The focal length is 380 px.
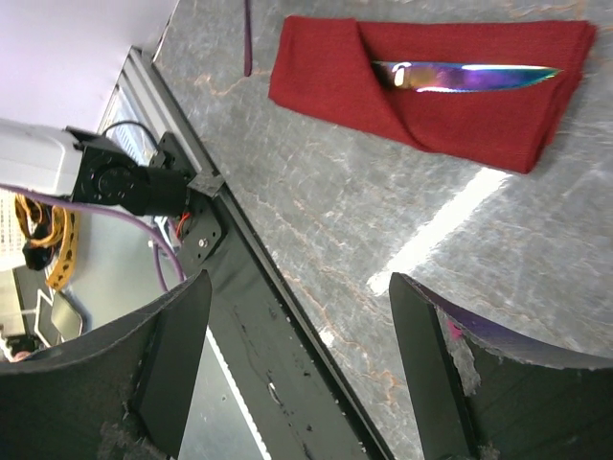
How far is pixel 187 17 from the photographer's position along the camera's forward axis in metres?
0.520

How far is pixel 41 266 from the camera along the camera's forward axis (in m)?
0.790

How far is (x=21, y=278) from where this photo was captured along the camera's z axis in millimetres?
3485

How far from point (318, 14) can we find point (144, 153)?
34.9 cm

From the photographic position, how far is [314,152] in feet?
1.201

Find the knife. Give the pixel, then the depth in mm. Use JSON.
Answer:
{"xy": [469, 73], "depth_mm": 256}

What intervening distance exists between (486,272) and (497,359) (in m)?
0.215

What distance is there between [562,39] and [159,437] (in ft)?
0.909

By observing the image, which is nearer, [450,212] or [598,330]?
[598,330]

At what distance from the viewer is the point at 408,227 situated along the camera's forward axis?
0.301 metres

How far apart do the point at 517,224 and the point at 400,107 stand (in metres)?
0.120

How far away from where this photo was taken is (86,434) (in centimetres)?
6.5

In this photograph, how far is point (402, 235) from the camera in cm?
30.4

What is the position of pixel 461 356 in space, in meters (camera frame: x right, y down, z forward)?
(0.035, 0.028, 0.084)

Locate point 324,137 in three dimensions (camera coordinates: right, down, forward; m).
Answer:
(0.019, -0.089, 0.358)

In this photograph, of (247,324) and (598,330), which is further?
(247,324)

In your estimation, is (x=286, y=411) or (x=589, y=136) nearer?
(x=589, y=136)

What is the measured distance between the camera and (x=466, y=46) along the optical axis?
0.254m

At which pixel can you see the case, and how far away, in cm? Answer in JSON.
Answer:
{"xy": [334, 81], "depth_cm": 31.8}
